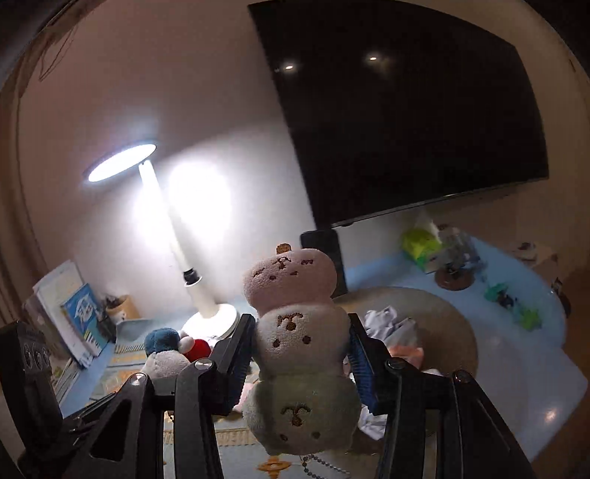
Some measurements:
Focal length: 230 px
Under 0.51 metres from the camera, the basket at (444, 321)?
Yes
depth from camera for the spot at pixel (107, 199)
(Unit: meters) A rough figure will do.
0.47 metres, roughly.
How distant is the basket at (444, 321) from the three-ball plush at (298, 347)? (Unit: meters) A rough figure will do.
It comes to 0.26 metres.
